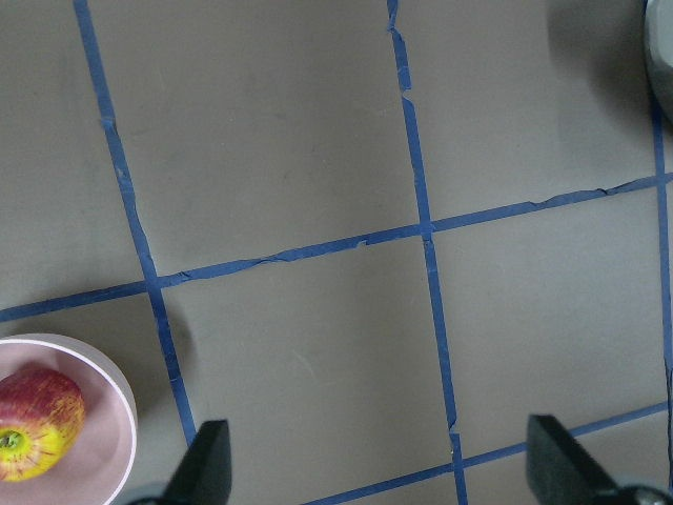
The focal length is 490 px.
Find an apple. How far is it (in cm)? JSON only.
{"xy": [36, 422], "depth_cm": 33.3}
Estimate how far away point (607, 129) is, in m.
0.440
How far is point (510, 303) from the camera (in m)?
0.452
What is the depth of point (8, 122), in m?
0.356
